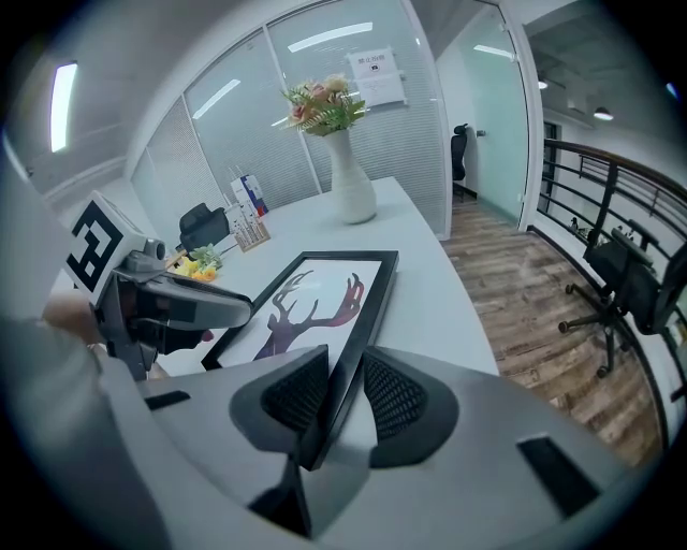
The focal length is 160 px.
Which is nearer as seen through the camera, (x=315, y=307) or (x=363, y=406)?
(x=363, y=406)

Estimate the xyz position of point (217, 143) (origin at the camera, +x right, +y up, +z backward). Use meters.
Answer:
(-1.345, 1.330, -1.153)

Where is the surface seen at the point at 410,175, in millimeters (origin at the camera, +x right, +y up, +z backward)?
(557, 826, -1234)

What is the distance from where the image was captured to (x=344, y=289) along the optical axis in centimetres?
15.6

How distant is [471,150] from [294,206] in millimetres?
2802

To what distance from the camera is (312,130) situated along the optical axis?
0.254m

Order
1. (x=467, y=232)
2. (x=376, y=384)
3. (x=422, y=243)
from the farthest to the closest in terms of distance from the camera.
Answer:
(x=467, y=232), (x=422, y=243), (x=376, y=384)

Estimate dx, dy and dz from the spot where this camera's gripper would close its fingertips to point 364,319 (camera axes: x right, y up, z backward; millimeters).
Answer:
(22, 13, -23)

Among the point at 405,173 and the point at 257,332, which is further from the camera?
the point at 405,173

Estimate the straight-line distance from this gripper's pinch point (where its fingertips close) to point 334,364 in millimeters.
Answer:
20

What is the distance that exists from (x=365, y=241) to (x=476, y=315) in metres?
0.217

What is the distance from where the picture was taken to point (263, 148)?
3.944ft

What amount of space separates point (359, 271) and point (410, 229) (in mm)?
181

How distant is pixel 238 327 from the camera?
152mm

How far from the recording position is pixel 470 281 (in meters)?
1.017

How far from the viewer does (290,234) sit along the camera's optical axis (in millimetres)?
465

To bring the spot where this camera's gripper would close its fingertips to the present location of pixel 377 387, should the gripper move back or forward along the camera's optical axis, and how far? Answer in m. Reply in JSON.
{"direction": "back", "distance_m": 0.020}

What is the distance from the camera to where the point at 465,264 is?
1.161 metres

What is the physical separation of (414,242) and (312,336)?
214 mm

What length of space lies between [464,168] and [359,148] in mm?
2249

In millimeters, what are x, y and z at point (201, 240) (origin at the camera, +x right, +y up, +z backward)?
(-1330, 282, -1180)

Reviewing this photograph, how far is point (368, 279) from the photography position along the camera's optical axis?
0.512 ft

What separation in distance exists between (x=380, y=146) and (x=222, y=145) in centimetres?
157.9

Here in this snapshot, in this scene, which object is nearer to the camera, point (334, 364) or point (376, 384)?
point (376, 384)

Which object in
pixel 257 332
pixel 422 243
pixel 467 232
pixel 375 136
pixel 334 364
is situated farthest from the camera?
pixel 467 232

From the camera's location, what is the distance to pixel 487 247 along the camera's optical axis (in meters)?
1.219

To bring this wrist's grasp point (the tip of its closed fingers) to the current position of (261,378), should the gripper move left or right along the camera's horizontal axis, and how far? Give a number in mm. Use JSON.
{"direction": "left", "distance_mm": 32}
